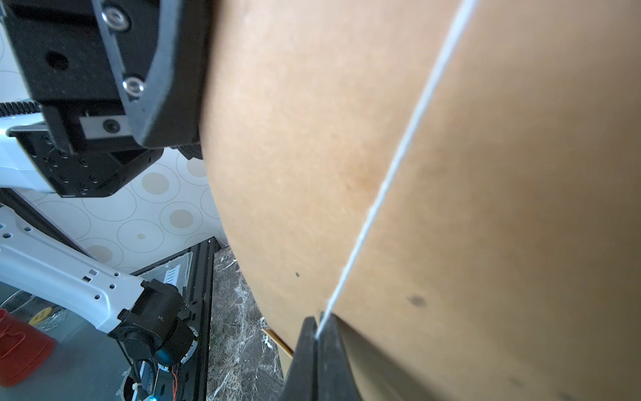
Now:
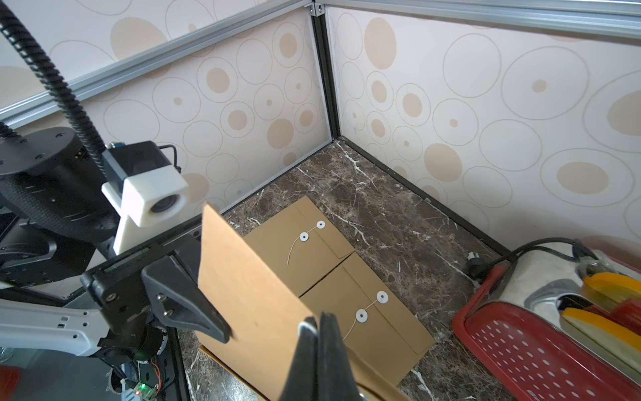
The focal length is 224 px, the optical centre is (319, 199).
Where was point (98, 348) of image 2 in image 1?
[118, 322]
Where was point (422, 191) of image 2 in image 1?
hidden
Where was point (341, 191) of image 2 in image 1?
hidden
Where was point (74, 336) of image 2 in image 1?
[96, 296]
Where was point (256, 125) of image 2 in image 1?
hidden
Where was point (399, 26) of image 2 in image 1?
out of view
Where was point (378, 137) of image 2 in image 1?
hidden
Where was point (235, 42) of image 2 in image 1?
hidden
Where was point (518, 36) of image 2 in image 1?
out of view
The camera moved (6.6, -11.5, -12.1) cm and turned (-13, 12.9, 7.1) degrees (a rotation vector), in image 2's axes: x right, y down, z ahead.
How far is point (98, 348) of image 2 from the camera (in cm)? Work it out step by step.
Same point in image 1: (118, 322)
Lens distortion: small, but non-square pixels can throw off triangulation
Depth by eye ≈ 39.3 cm
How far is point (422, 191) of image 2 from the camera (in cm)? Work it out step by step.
Same point in image 1: hidden, so can't triangulate
Depth by eye ≈ 67.5 cm
